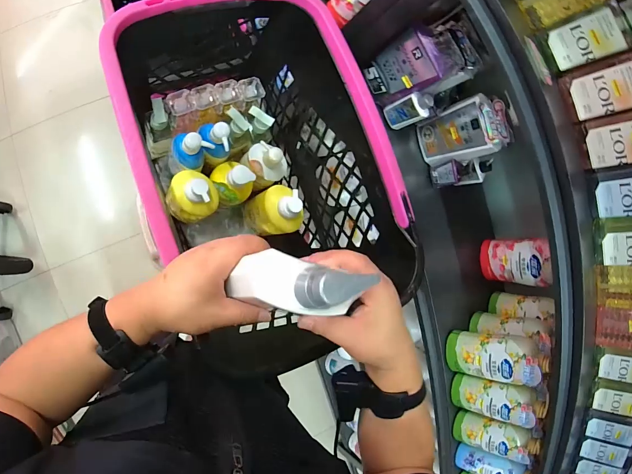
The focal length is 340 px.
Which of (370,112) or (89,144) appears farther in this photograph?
(89,144)

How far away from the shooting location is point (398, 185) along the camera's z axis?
0.528m

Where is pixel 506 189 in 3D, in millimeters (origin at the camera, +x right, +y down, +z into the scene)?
(464, -110, 727)

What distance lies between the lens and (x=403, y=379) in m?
0.333

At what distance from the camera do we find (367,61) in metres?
0.578

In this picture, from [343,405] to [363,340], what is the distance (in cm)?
9.8

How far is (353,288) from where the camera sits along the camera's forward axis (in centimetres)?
27.2

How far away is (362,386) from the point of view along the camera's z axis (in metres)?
0.347

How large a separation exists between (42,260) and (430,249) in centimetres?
124.1

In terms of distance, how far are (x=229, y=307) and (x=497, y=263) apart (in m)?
0.633

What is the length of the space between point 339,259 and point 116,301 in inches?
8.43

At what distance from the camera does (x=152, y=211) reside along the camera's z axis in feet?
1.193

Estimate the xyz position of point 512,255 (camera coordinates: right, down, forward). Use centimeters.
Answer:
(43.7, 4.0, 66.1)

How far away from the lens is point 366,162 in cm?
55.5

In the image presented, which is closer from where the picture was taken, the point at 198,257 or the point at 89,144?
the point at 198,257

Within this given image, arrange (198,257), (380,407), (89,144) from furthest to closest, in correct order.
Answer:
(89,144), (380,407), (198,257)

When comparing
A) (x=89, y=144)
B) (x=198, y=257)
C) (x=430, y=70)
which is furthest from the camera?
(x=89, y=144)

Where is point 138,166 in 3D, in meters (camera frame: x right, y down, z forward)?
(-0.205, -0.084, 0.357)

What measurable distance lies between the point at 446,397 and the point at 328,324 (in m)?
0.581

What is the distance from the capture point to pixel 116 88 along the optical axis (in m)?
0.344

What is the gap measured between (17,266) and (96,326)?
91.2cm

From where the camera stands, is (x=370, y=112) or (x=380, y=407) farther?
(x=370, y=112)

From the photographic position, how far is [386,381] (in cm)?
33.7
